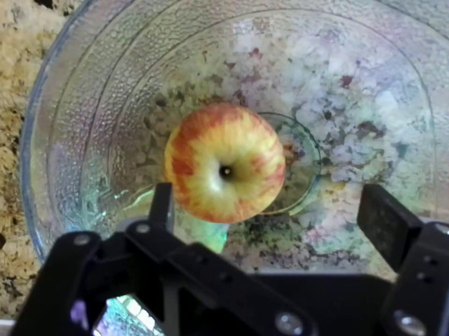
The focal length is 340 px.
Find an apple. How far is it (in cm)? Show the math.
Location: (223, 150)
Opposite edges: (203, 107), (246, 218)
Span in pixels = √((246 - 203)² + (218 - 107)²) = 119 px
True span ≈ 7.7 cm
Distance from the camera = focal length × true span / span in pixels = 340 × 7.7 / 119 = 22.0 cm
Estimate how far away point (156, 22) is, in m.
0.260
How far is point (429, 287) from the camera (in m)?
0.084
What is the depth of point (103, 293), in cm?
11.4
